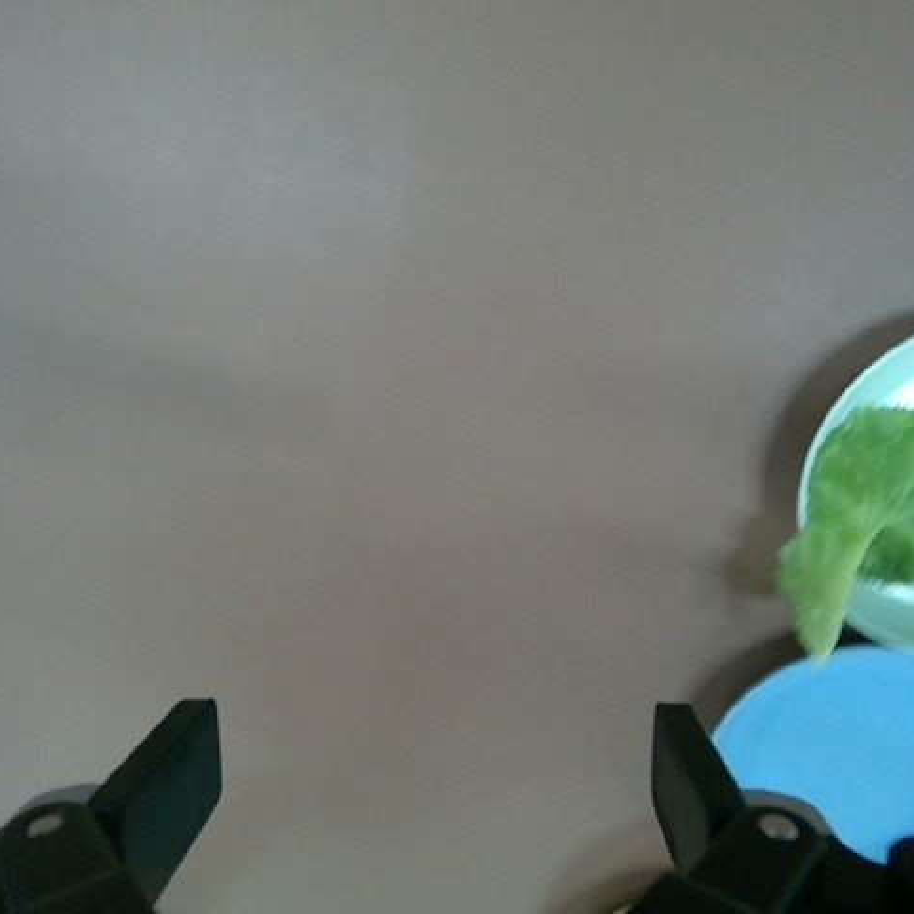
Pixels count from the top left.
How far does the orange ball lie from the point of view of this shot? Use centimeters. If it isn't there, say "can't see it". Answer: can't see it
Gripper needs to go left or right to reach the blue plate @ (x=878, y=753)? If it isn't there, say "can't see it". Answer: Right.
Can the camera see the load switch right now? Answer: no
